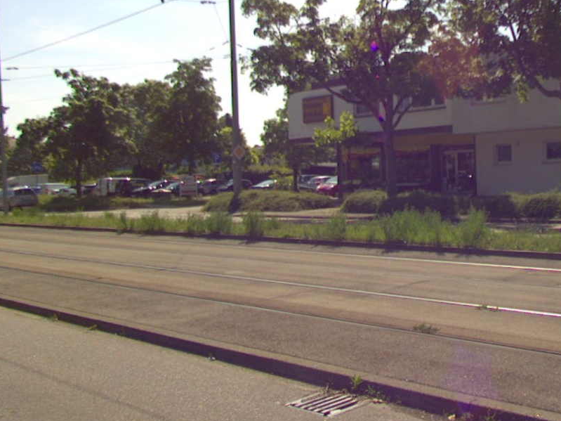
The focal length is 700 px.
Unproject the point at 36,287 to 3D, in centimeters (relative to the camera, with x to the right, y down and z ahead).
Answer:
(-361, 112, 1123)

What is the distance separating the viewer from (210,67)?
50.5 metres

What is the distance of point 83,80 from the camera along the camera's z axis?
49585mm

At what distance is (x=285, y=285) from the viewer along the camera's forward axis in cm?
1026

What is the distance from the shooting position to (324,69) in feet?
90.4

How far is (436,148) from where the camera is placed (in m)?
36.4

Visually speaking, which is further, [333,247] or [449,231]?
[333,247]

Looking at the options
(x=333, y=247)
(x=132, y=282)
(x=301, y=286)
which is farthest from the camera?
(x=333, y=247)

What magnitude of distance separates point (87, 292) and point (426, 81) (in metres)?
17.8

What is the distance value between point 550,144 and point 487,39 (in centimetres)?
1177

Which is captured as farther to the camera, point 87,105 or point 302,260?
point 87,105

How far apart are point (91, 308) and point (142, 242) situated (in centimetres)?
1023

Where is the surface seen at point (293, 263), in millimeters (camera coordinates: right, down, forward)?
(280, 936, 12807)

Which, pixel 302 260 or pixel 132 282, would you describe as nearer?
pixel 132 282

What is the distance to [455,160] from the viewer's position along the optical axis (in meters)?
41.7

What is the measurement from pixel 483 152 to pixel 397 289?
1040 inches

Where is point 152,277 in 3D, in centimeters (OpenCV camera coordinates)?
(-205, 106, 1203)

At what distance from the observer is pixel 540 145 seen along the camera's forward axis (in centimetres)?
3150

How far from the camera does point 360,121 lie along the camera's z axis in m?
37.6

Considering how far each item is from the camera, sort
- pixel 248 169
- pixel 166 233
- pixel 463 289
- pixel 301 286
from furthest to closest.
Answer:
pixel 248 169 → pixel 166 233 → pixel 301 286 → pixel 463 289

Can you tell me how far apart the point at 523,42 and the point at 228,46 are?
17163 mm

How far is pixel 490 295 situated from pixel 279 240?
833cm

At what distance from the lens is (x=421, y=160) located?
43.7 m
